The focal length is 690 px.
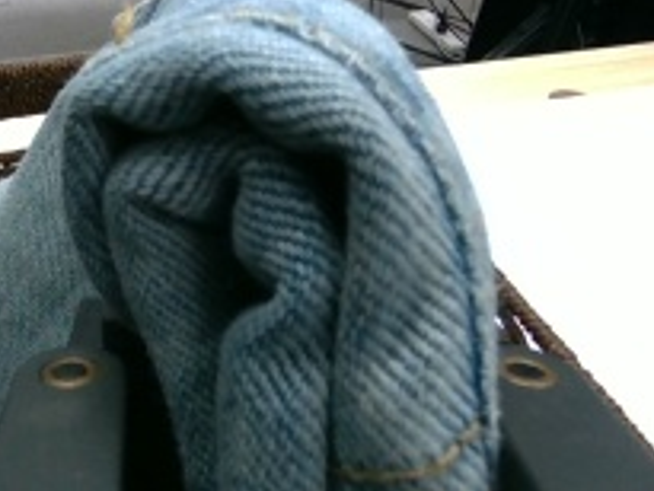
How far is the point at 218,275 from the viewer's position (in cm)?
6.8

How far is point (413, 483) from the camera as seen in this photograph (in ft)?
0.212

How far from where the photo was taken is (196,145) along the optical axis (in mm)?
64

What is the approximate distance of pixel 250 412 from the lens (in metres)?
0.065

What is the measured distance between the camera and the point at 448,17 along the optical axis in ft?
7.347

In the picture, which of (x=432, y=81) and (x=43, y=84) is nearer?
(x=43, y=84)

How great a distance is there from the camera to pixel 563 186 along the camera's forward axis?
54.5 cm

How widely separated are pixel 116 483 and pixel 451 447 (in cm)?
3.0

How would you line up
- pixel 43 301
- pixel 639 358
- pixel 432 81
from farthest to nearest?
1. pixel 432 81
2. pixel 639 358
3. pixel 43 301

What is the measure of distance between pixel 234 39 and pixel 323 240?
0.020 meters

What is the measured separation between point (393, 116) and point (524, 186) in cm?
49.2

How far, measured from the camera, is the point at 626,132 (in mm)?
622

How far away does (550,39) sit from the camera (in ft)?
5.496

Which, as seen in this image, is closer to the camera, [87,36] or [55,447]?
[55,447]

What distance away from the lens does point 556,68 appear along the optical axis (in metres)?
0.718

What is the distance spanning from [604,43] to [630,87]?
103.1 cm

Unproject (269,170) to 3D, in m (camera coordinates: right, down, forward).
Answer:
(-0.005, -0.007, 0.063)

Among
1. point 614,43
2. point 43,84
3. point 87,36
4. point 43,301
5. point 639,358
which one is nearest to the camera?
point 43,301

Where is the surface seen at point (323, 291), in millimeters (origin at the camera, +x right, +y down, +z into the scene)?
(-1, 4, 64)

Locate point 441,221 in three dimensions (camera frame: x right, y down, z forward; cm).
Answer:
(1.0, -0.2, 6.3)

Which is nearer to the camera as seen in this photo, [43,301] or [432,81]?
[43,301]

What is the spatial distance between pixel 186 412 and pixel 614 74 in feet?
2.430
